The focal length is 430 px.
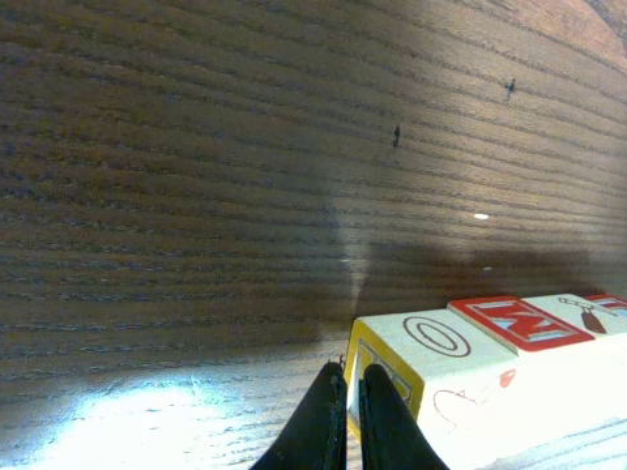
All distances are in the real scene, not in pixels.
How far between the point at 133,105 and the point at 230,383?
0.205ft

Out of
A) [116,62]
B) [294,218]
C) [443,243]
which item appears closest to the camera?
[116,62]

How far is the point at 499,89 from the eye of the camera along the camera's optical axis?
10.9 centimetres

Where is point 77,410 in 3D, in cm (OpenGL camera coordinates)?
(-4.6, -3.4, -8.7)

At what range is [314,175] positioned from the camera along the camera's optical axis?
0.307ft

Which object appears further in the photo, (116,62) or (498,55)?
(498,55)

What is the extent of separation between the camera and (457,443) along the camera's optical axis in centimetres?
9.2

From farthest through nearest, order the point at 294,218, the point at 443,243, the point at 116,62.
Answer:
the point at 443,243
the point at 294,218
the point at 116,62

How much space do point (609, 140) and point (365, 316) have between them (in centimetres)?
10.5

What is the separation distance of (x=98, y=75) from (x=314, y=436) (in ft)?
0.221

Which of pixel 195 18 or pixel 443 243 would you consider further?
pixel 443 243

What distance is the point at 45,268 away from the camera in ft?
0.255

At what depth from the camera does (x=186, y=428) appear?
98 mm

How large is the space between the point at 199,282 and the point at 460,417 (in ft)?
0.207

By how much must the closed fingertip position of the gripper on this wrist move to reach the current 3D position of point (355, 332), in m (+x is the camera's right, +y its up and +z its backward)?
(0.003, 0.009, -0.012)

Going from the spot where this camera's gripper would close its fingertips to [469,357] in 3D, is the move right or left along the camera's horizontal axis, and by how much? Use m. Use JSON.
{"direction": "right", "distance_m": 0.028}

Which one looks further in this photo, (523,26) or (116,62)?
(523,26)

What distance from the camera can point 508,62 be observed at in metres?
0.107

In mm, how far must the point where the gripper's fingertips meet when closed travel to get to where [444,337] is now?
27

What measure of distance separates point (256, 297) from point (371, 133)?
45mm

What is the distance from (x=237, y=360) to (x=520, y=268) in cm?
9.3

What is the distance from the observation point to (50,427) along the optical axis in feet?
0.281

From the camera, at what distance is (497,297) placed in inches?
5.13

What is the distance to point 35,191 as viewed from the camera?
2.91 inches

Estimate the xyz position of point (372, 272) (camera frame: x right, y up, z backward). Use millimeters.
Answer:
(15, -10, -108)

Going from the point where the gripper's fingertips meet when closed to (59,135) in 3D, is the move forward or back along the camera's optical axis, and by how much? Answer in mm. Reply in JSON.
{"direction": "back", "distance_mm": 22}

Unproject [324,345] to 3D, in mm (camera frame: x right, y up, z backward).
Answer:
(3, -28, -108)
